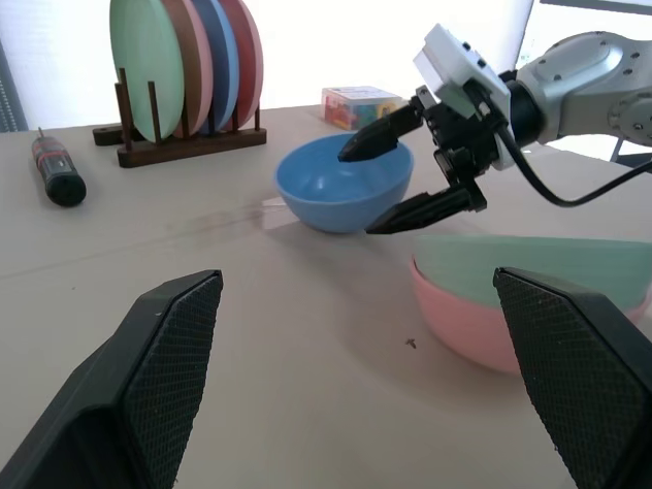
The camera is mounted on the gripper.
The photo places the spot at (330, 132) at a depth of 732 mm.
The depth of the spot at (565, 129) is 309 mm.
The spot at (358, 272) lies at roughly 342 mm from the camera.
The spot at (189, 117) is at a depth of 556 mm.
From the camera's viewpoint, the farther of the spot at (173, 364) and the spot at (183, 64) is the spot at (183, 64).
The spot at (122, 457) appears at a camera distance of 60 mm.
